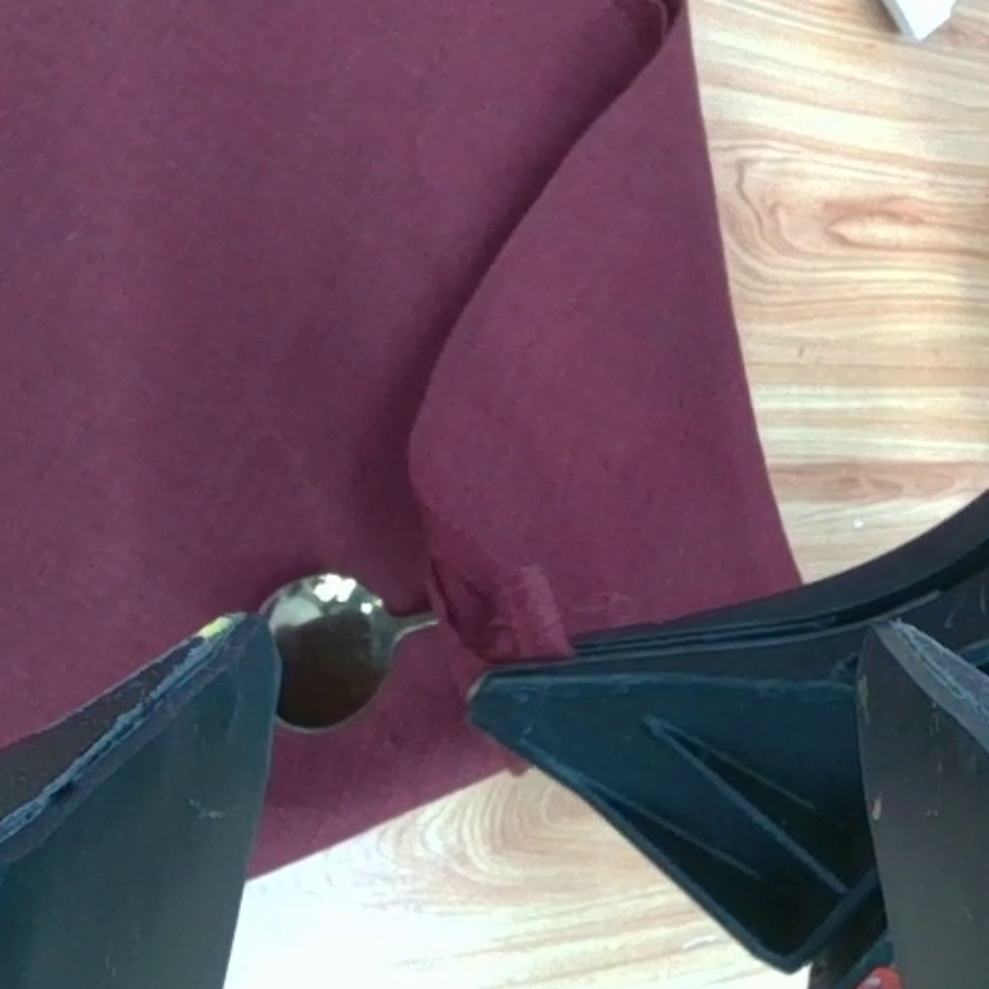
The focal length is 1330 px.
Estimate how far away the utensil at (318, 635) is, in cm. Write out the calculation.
Physical size ≈ 3.9 cm
Endpoints: (272, 598), (383, 688)
Size in pixels = √((383 − 272)² + (688 − 598)²) = 143 px
Distance from the camera = focal length × physical size / size in pixels = 1330 × 3.9 / 143 = 36.3 cm
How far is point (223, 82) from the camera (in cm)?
35.2
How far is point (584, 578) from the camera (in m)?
0.403
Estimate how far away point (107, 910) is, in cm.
9.6
